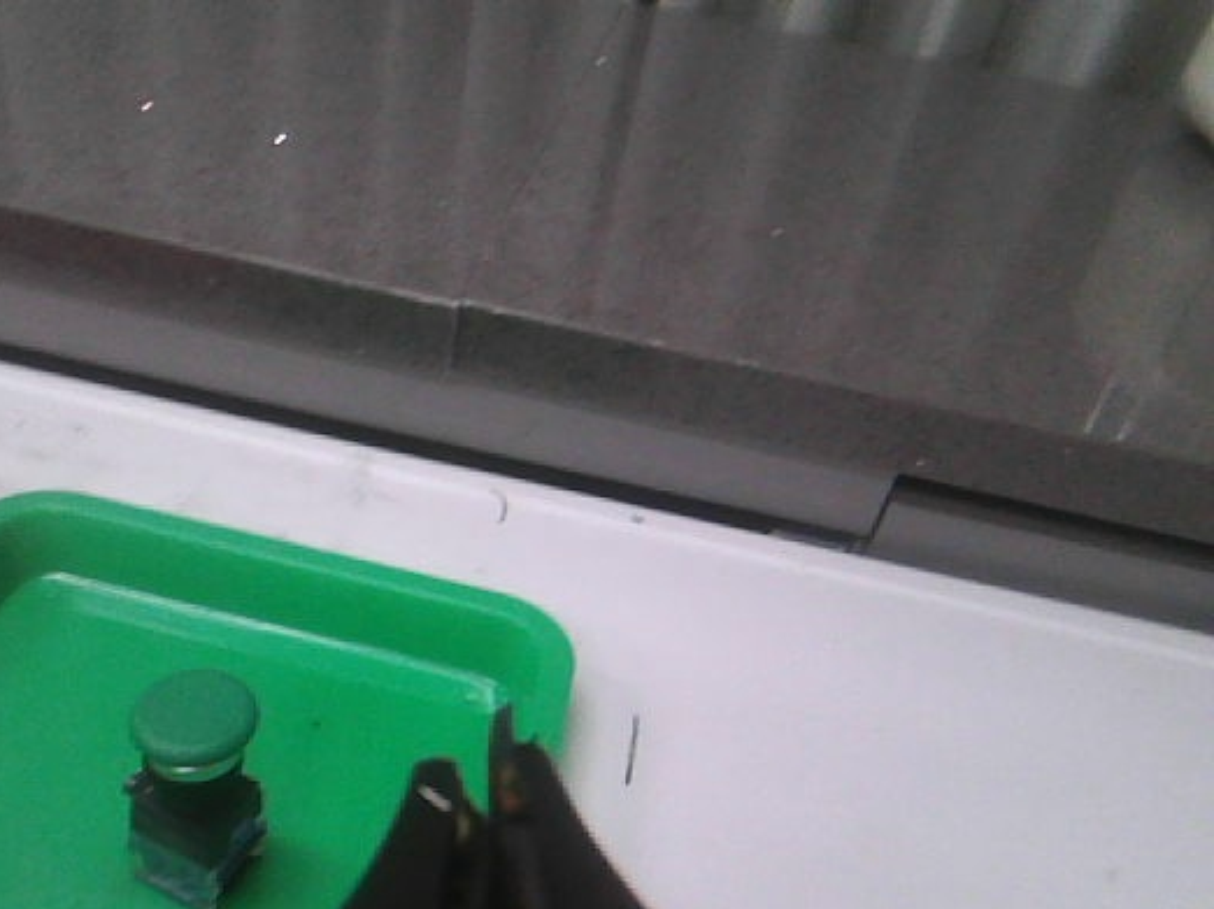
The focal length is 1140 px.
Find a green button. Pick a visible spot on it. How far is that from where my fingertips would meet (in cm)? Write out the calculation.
Where the fingertips would meet: at (492, 845), depth: about 11.7 cm
Green button: at (194, 721), depth: about 34.6 cm
Ahead = object depth - fingertip depth = 34.6 - 11.7 = 22.9 cm
Right of the fingertips: about -8.4 cm
Down from the fingertips: about 2.6 cm
Straight-line distance = sqrt(ahead^2 + right^2 + down^2) = sqrt(22.9^2 + (-8.4)^2 + 2.6^2) = 24.5 cm
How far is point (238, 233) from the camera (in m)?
0.57
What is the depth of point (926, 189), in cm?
75.7
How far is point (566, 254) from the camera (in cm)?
60.2
